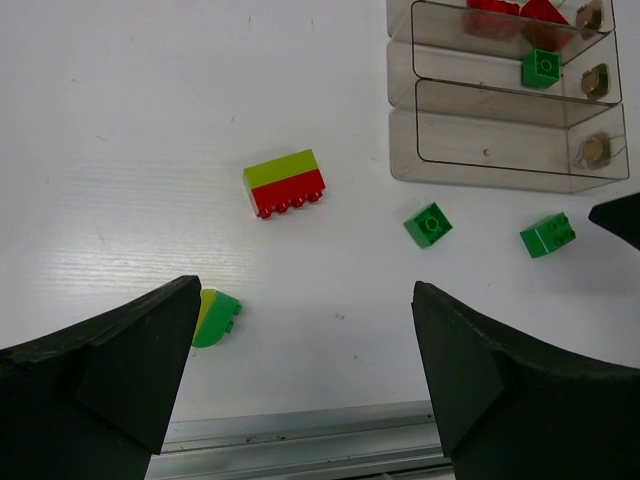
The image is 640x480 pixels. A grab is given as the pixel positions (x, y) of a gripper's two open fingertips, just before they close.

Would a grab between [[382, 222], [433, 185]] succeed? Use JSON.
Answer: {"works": false, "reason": "slips"}

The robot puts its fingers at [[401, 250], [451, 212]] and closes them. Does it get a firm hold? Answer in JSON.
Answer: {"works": true}

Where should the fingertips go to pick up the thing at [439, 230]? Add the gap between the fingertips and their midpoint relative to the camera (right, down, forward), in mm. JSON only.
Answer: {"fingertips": [[394, 244], [451, 208]], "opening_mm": 75, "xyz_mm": [104, -17, 393]}

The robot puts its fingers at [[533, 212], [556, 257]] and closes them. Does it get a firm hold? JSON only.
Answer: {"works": true}

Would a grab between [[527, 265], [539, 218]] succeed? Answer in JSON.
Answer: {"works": false, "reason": "finger_hits_object"}

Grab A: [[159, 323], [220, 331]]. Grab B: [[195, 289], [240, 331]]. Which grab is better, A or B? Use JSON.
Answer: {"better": "B", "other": "finger_hits_object"}

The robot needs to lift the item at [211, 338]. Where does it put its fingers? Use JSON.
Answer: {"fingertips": [[190, 314], [250, 321]]}

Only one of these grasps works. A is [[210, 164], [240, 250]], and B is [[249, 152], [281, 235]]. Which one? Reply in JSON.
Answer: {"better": "B", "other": "misses"}

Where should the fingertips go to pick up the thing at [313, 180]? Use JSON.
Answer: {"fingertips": [[270, 156], [294, 221]]}

